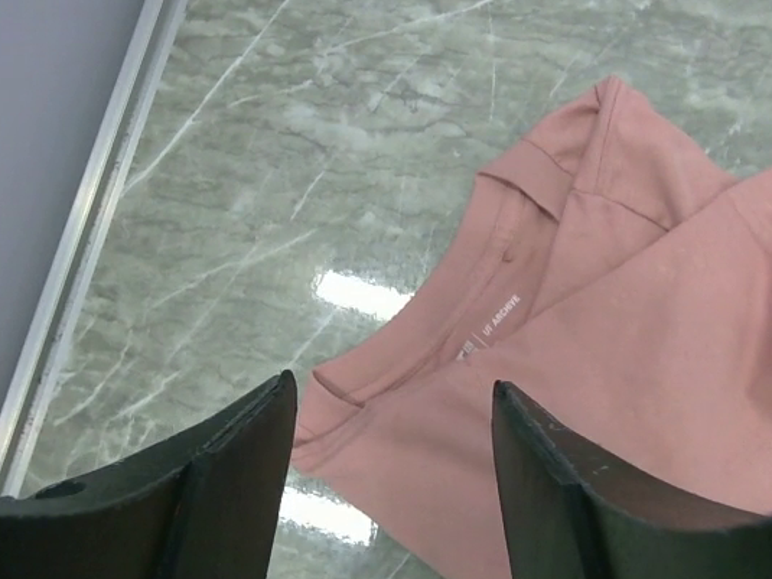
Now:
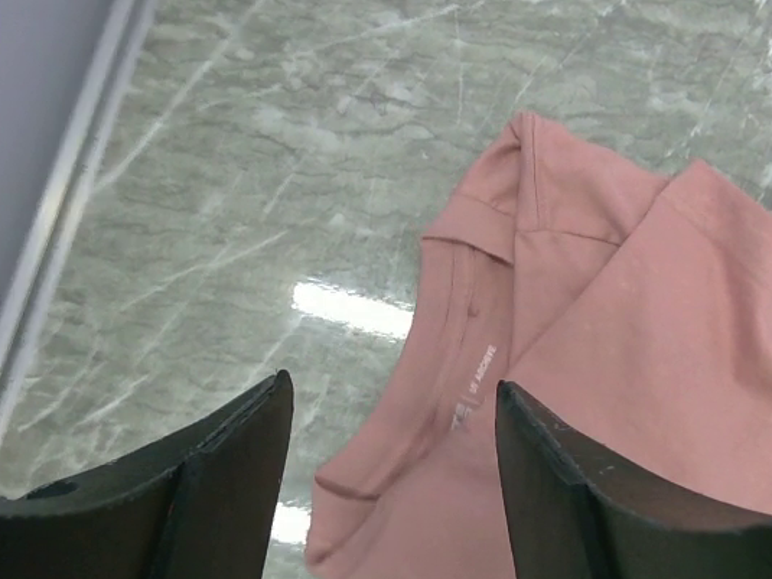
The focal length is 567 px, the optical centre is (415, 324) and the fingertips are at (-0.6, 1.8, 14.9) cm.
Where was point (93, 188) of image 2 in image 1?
[126, 185]
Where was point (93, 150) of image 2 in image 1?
[125, 147]
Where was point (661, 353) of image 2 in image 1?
[680, 347]
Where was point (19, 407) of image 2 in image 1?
[55, 401]
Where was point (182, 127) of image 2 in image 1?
[213, 124]
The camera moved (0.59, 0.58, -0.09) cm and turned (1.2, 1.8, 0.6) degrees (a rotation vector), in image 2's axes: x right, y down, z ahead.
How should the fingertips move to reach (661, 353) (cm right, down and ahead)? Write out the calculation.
Same point in image 1: (680, 347)
Lens distortion: small
Corrected for the turn = (680, 347) rotated by (-1.2, -1.8, -0.6) degrees = (659, 356)
Shift in y = 356 - 353 = 3 px, too small to triangulate
Depth ~ 27.9 cm
Right of the camera = (x - centre x) * depth / focal length = (661 - 415) * 27.9 / 567 = 12.1 cm
Down from the camera = (y - centre y) * depth / focal length = (353 - 324) * 27.9 / 567 = 1.4 cm
Offset = (right, down, depth) - fingertips = (12.1, 1.4, 27.9) - (-0.6, 1.8, 14.9) = (12.7, -0.4, 13.0) cm
Would closing now pinch that exact spot? no
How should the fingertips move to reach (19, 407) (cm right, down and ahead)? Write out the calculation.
Same point in image 1: (55, 401)
Lens distortion: small
Corrected for the turn = (55, 401) rotated by (-1.2, -1.8, -0.6) degrees = (29, 419)
Shift in y = 419 - 407 = 12 px
Pixels from centre = 419 - 324 = 95 px
Depth = (focal length * move down - pixels from centre * move ahead) / shift = (567 * 0.58 - 95 * (-0.09)) / 12 = (328.86 - (-8.55)) / 12 = 337.41 / 12 = 28.1 cm
Right of the camera ~ -19.9 cm
Down from the camera ~ 4.2 cm
Offset = (right, down, depth) - fingertips = (-19.9, 4.2, 28.1) - (-0.6, 1.8, 14.9) = (-19.3, 2.4, 13.2) cm
Would closing now pinch that exact spot? no
